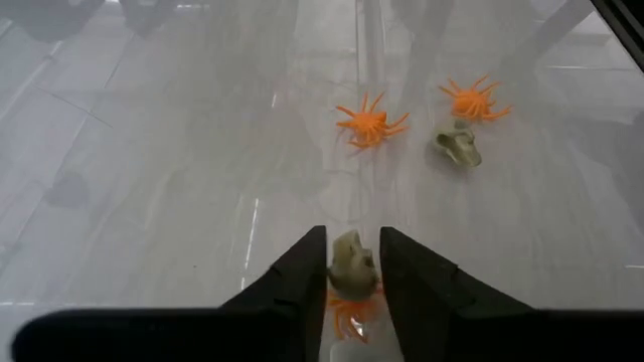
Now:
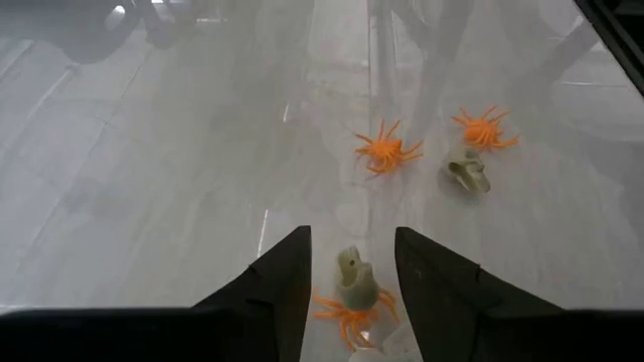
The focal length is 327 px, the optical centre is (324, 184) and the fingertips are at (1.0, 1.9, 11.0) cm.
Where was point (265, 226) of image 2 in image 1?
[255, 216]
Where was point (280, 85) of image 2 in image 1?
[261, 66]
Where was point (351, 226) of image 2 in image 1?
[333, 208]
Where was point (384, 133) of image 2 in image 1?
[368, 105]
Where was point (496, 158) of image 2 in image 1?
[487, 129]
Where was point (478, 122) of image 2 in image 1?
[468, 92]
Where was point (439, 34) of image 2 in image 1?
[427, 12]
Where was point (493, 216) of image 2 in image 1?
[484, 191]
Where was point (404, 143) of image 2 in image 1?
[388, 115]
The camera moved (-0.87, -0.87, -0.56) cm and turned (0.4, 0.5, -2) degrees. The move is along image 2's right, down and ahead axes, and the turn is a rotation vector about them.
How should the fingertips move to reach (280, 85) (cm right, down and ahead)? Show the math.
Match in image 1: (261, 66)
Lens distortion: small
Corrected for the turn = (261, 66) rotated by (-0.4, -0.5, 2) degrees = (262, 66)
Disparity in y = 66 - 85 = -19 px
Pixels from centre = 66 - 184 = -118 px
Depth = (focal length * move down - pixels from centre * move ahead) / disparity = (327 * (-0.87) - (-118) * (-0.56)) / (-19) = (-284.49 - 66.08) / (-19) = -350.57 / (-19) = 18.5 cm
Right of the camera = (x - centre x) * depth / focal length = (280 - 324) * 18.5 / 327 = -2.5 cm
Down from the camera = (y - centre y) * depth / focal length = (85 - 184) * 18.5 / 327 = -5.6 cm
Offset = (right, down, depth) - fingertips = (-2.5, -5.6, 18.5) - (1.0, 1.9, 11.0) = (-3.5, -7.5, 7.5) cm
Would the fingertips close on that exact spot? no
